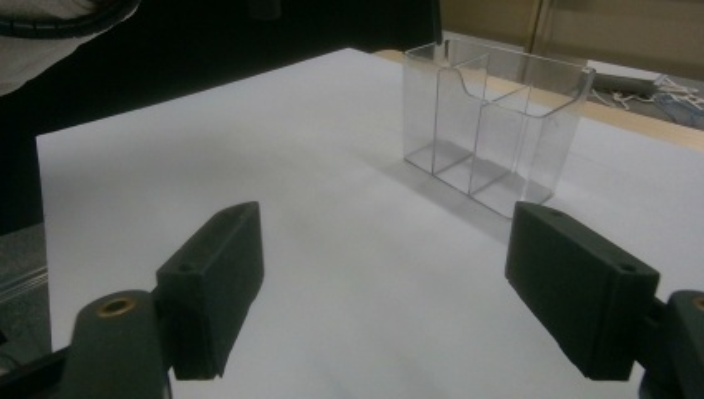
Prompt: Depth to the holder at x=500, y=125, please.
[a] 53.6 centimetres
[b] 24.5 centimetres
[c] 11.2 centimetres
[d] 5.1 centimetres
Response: b

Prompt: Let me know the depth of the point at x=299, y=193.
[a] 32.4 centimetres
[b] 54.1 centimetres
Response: a

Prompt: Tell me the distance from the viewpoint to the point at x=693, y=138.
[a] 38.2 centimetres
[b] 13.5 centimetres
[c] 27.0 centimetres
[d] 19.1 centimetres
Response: a

